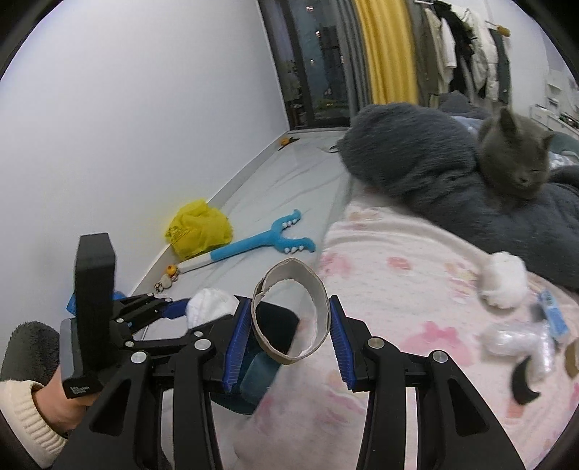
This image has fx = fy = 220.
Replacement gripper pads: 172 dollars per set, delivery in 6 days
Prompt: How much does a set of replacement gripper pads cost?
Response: A set costs 172 dollars.

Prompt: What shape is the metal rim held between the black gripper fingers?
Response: A round ring

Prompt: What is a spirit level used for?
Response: It is used to check whether a surface is perfectly horizontal or vertical.

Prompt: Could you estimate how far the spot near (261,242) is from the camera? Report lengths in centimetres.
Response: Looks like 97.0 cm.

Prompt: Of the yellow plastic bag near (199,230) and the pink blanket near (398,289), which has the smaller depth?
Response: The pink blanket, it seems.

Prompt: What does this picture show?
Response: A black gripper reaches over a bed with a pale floral sheet and a dark fluffy blanket, with a yellow bag and a blue-and-white tool on the floor and clothes hanging at the back.

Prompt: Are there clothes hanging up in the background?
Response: Yes, at the top right

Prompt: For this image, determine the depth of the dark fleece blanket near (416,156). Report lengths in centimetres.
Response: Maybe 23.7 cm.

